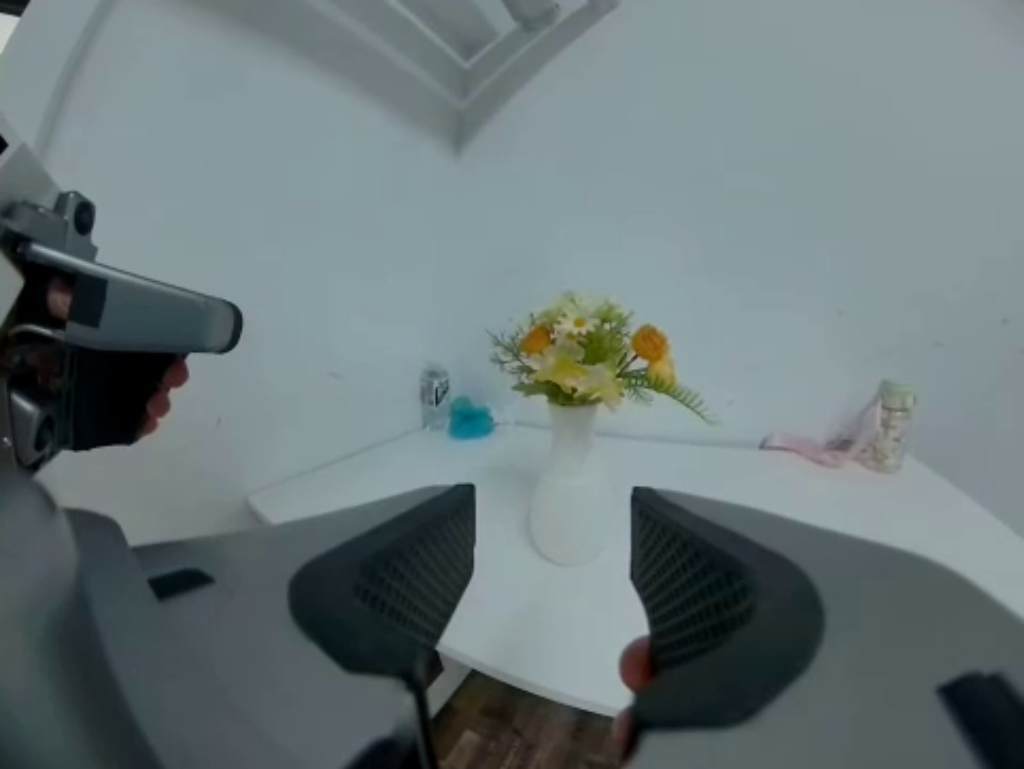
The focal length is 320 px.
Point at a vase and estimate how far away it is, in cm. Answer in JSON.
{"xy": [570, 532], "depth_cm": 32.8}
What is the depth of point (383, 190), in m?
0.653
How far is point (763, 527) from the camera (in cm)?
6.3
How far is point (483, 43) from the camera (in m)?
0.834
